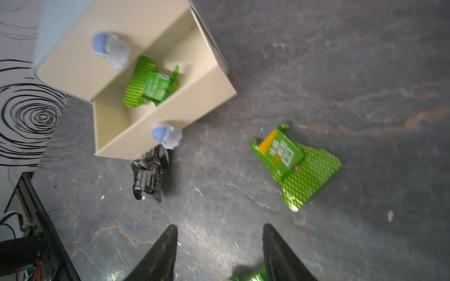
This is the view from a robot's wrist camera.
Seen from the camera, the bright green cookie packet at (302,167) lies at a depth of 172 millimeters.
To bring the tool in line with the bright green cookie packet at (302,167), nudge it right.
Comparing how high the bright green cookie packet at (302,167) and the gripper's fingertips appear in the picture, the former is higher.
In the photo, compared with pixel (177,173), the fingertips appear lower.
